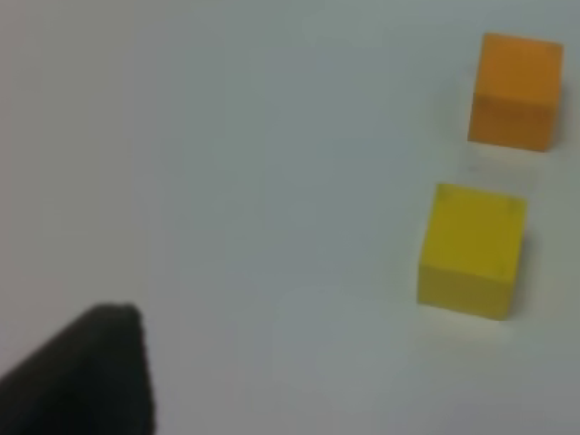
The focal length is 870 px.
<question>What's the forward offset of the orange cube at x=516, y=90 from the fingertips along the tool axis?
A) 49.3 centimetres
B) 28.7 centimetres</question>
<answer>B) 28.7 centimetres</answer>
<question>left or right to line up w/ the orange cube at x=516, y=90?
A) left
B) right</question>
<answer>B) right</answer>
